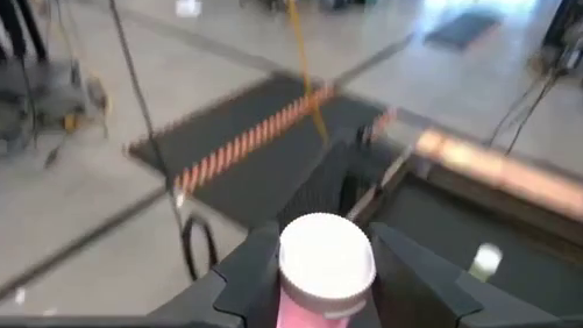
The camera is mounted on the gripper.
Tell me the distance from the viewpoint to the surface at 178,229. approx. 167.8 centimeters
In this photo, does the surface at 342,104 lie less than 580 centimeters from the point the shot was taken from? yep
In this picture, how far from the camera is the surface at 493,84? approx. 306.7 centimeters
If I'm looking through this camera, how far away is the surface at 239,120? approx. 240.2 centimeters
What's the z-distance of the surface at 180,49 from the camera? approx. 329.5 centimeters
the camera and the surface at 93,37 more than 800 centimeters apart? nope
